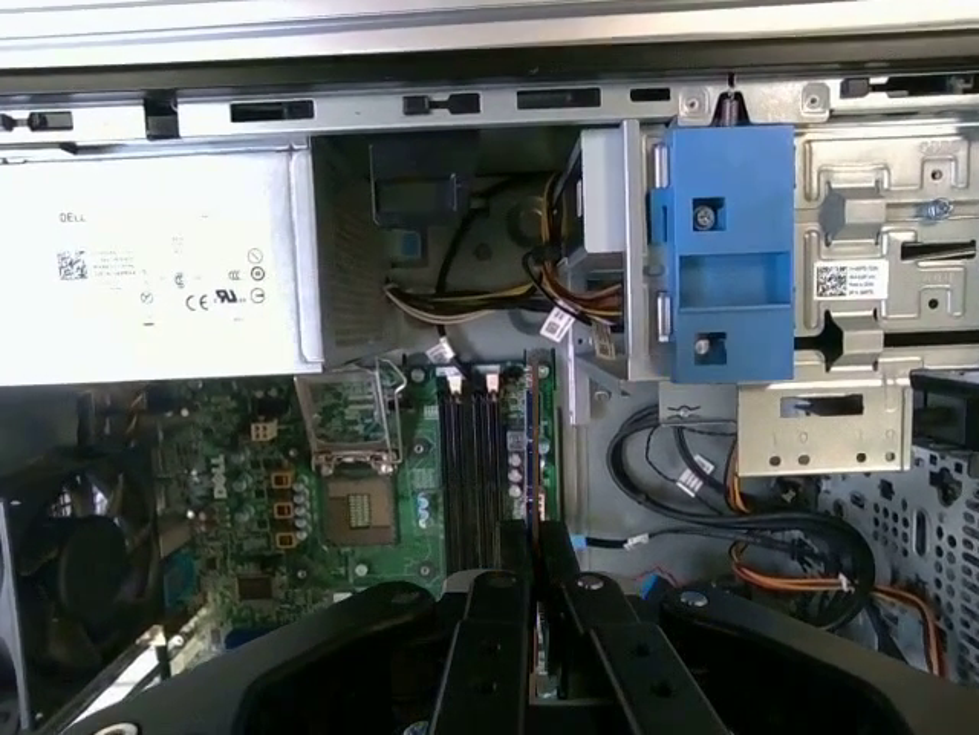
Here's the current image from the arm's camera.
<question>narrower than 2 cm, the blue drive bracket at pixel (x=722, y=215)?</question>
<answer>no</answer>
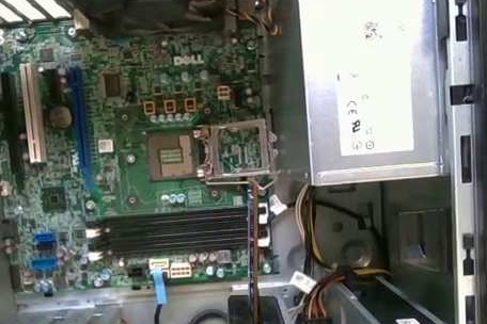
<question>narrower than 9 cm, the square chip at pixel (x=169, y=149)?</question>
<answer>yes</answer>
